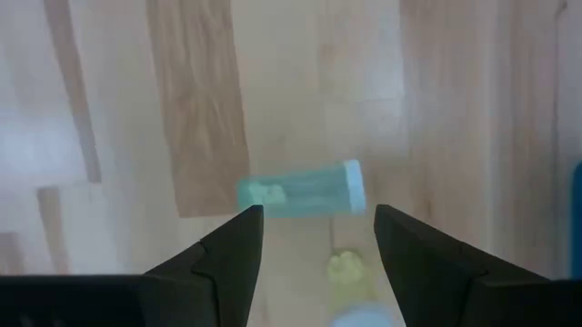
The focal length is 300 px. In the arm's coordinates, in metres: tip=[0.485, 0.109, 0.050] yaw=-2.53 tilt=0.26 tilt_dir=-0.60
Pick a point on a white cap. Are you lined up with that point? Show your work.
White cap: at (355, 186)
Spot straight below the gripper: (322, 186)
Error right in the image ≈ 0.018 m
Error up in the image ≈ 0.000 m
Image right, in the arm's axes = (cos(yaw), sin(yaw)) = (cos(-2.53), sin(-2.53)) = (-0.819, -0.574)
Image up, in the arm's axes = (-sin(yaw), cos(yaw)) = (0.574, -0.819)
Move = error right · image right + error up · image up = 0.018 · (-0.819, -0.574) + 0.000 · (0.574, -0.819) = (-0.015, -0.010) m
Goal = tip + move = (0.485, 0.109) + (-0.015, -0.010) = (0.470, 0.099) m
Distance to move = √((-0.015)² + (-0.010)²) = 0.018 m
Lined up (within 0.02 m)? 0.018 < 0.02, so yes
